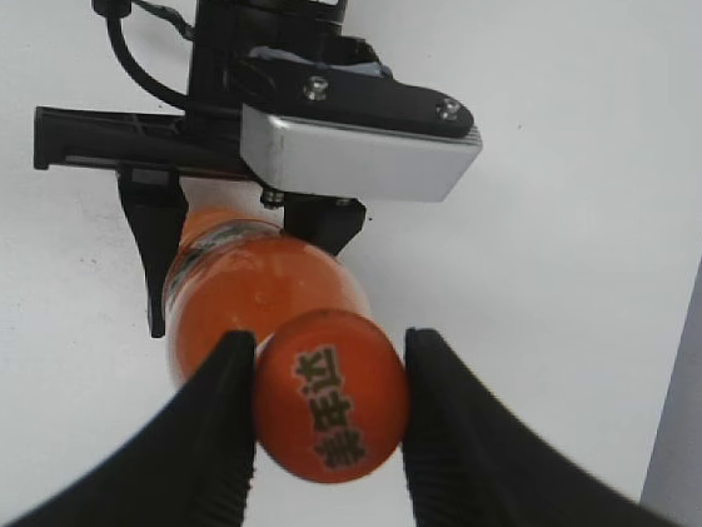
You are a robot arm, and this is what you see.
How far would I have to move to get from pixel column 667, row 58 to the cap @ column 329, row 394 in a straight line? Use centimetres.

It comes to 41cm.

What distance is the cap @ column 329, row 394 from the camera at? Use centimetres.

It's 10cm away.

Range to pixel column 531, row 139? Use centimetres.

I'd say 39cm.

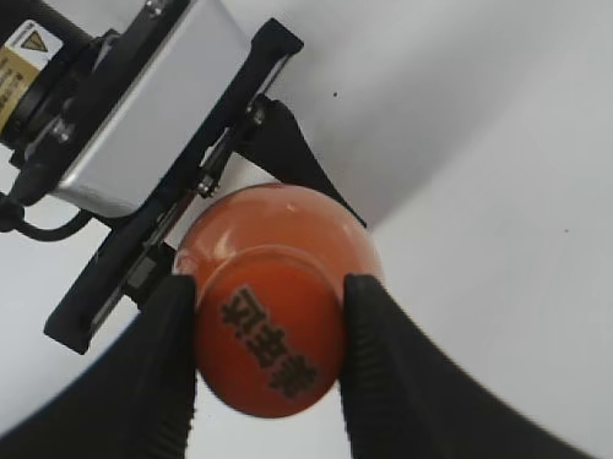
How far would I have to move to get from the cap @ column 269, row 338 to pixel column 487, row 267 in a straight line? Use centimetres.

It comes to 25cm.

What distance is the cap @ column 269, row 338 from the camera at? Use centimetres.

It's 11cm away.

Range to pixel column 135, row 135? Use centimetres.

I'd say 16cm.

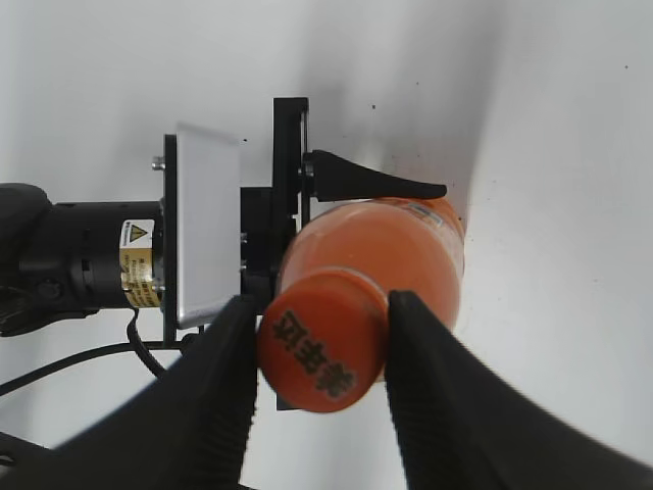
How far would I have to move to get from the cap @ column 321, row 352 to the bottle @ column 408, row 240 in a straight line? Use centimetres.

It comes to 6cm.

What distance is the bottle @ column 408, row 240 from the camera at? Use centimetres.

It's 15cm away.

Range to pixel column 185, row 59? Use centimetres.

I'd say 37cm.

